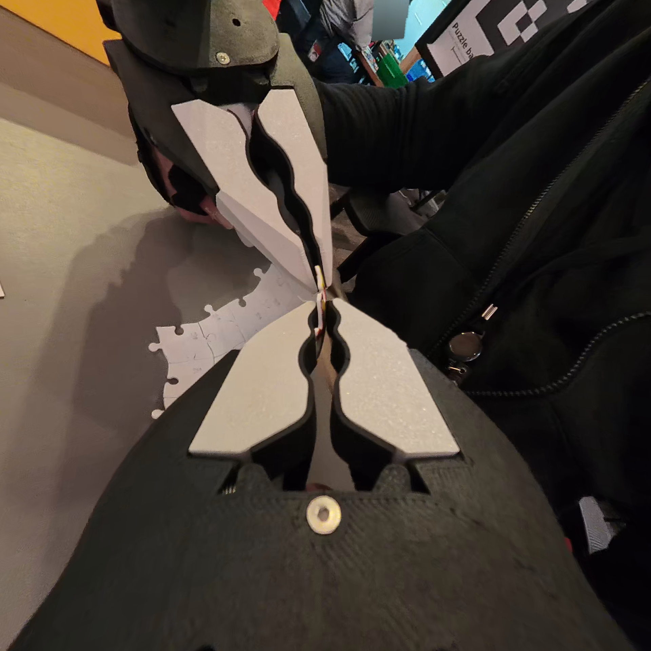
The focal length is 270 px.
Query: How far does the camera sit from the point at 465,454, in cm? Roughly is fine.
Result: 6 centimetres
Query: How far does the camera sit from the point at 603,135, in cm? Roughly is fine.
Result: 22 centimetres
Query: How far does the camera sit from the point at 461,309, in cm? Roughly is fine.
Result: 24 centimetres
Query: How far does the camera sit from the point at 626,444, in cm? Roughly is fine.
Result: 20 centimetres
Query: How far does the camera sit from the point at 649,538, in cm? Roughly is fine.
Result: 20 centimetres
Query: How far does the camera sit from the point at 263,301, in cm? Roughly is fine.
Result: 25 centimetres
